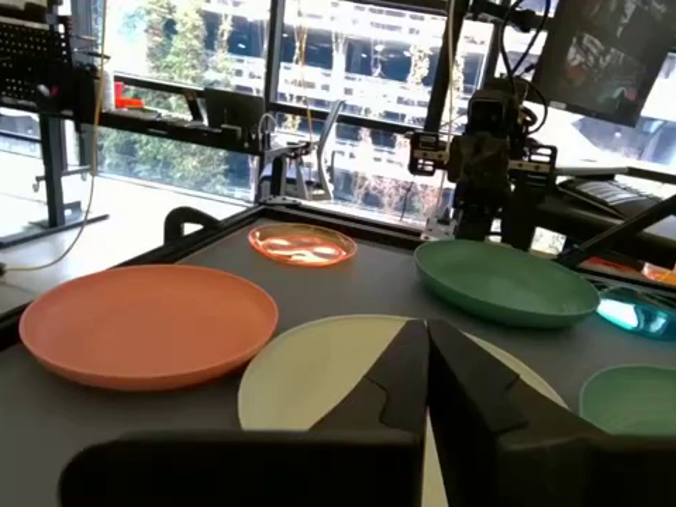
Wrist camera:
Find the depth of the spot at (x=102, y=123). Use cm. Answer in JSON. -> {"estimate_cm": 223.5}
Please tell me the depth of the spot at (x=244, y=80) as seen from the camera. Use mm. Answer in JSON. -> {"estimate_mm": 3269}
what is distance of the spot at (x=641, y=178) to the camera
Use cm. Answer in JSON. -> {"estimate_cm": 292.4}
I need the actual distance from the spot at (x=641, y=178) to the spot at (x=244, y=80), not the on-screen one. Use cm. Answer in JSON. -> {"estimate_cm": 282.8}
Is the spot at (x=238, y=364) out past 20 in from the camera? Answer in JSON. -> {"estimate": false}
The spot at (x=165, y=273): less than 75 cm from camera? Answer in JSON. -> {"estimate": true}
